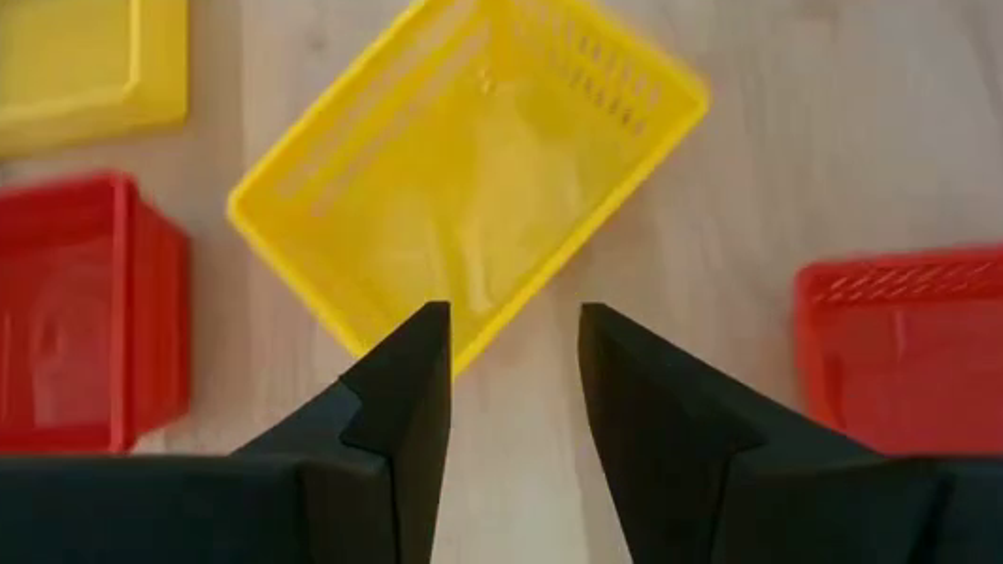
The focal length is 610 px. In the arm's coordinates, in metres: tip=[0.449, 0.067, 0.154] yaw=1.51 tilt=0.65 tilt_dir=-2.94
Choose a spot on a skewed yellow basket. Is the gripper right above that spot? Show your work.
Skewed yellow basket: pixel (474, 168)
Spot straight below the gripper: (558, 373)
Gap right in the image ≈ -0.033 m
Gap up in the image ≈ 0.091 m
Image right, in the arm's axes = (cos(yaw), sin(yaw)) = (cos(1.51), sin(1.51)) = (0.061, 0.998)
Image up, in the arm's axes = (-sin(yaw), cos(yaw)) = (-0.998, 0.061)
Move = gap right × image right + gap up × image up = -0.033 × (0.061, 0.998) + 0.091 × (-0.998, 0.061) = (-0.093, -0.027) m
Target = tip + move = (0.449, 0.067) + (-0.093, -0.027) = (0.356, 0.040) m
Distance to move = √((-0.093)² + (-0.027)²) = 0.097 m
Lined up (within 0.02 m)? 0.097 ≥ 0.02, so no
